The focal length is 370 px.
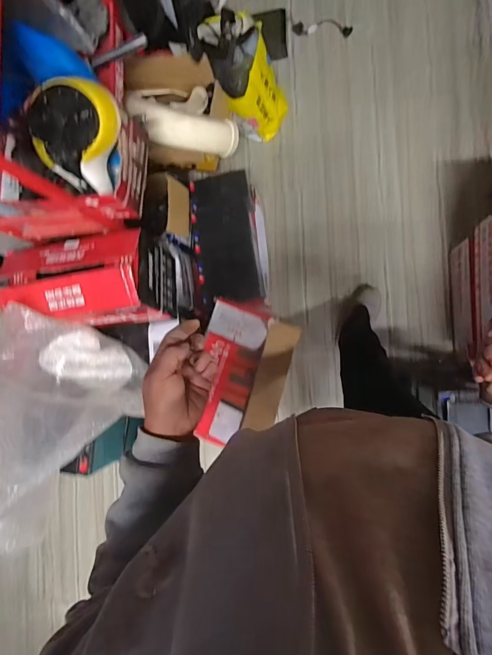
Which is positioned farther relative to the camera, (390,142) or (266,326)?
(390,142)

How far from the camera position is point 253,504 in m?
0.265

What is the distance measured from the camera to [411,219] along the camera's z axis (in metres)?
1.307

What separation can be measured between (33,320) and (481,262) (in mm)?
1109

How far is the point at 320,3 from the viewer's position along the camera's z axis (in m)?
1.401

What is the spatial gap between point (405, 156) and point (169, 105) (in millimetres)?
828

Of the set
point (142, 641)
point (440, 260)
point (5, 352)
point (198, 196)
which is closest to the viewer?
point (142, 641)

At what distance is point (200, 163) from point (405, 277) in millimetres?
798

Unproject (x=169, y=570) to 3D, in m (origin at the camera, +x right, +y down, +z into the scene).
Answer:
(-0.053, 0.168, 0.258)

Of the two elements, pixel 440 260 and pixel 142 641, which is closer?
pixel 142 641

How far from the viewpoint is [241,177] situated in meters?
1.132

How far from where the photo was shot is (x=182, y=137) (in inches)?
43.76

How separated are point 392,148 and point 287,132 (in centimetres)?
38.3

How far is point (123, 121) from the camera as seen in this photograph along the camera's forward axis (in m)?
0.793

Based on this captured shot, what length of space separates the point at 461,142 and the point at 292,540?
59.26 inches

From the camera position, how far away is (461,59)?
1.309m

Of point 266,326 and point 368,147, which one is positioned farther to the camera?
point 368,147

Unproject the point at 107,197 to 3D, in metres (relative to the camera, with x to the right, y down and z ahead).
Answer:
(-0.301, -0.283, 0.808)

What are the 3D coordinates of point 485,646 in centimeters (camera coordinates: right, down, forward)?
(11.0, 14.6, 17.1)

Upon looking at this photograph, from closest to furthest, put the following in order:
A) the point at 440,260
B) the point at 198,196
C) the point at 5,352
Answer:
1. the point at 5,352
2. the point at 198,196
3. the point at 440,260

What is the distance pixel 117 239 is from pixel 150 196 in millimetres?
335

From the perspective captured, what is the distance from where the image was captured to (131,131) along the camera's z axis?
82.1 cm

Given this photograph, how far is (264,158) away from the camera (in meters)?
1.396
